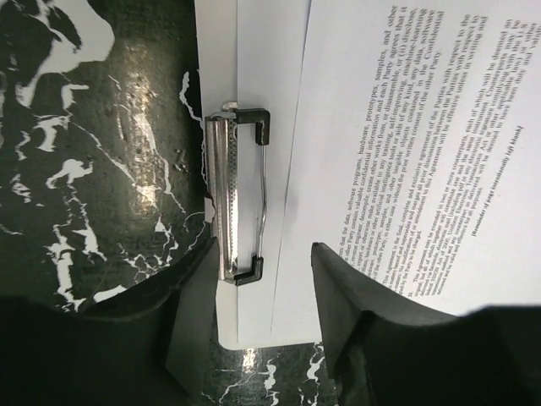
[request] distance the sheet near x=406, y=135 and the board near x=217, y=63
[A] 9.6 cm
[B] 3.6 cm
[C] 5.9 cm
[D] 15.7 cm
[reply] [A] 9.6 cm
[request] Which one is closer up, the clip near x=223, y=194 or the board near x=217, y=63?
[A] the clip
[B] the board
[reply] [B] the board
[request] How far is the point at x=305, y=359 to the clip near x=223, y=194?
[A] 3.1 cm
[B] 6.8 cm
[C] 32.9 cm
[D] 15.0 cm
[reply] [D] 15.0 cm
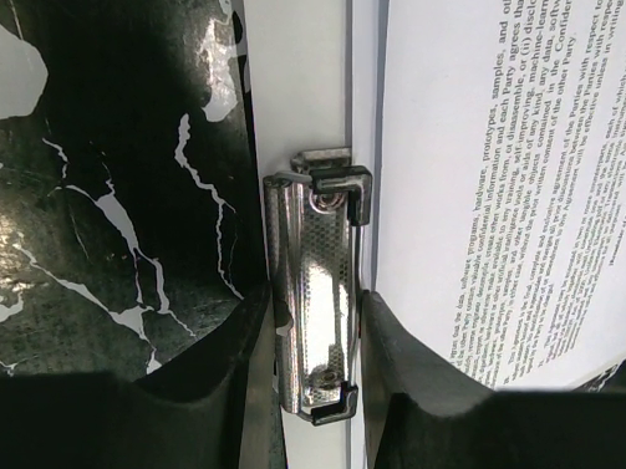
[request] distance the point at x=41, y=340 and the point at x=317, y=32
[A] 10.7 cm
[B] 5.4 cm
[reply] [A] 10.7 cm
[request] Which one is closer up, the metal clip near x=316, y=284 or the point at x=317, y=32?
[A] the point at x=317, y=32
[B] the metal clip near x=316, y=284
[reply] [A] the point at x=317, y=32
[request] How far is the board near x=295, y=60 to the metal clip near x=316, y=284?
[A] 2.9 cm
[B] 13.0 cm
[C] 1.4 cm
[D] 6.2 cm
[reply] [D] 6.2 cm
